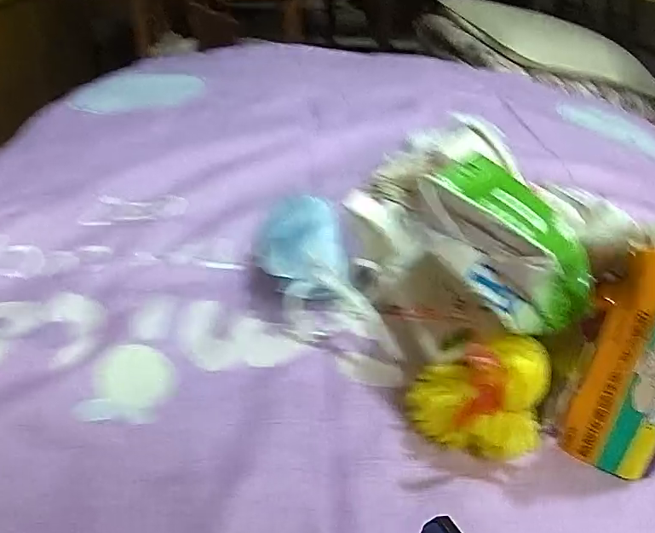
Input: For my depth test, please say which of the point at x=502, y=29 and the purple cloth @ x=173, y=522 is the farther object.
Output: The point at x=502, y=29.
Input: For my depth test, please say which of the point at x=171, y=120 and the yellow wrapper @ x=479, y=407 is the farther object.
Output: The point at x=171, y=120.
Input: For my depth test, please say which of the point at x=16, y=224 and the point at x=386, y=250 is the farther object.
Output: The point at x=16, y=224.
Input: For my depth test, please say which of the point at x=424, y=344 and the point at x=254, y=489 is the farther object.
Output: The point at x=424, y=344.
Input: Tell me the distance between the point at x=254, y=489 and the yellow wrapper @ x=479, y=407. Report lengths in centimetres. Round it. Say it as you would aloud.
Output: Nine centimetres.
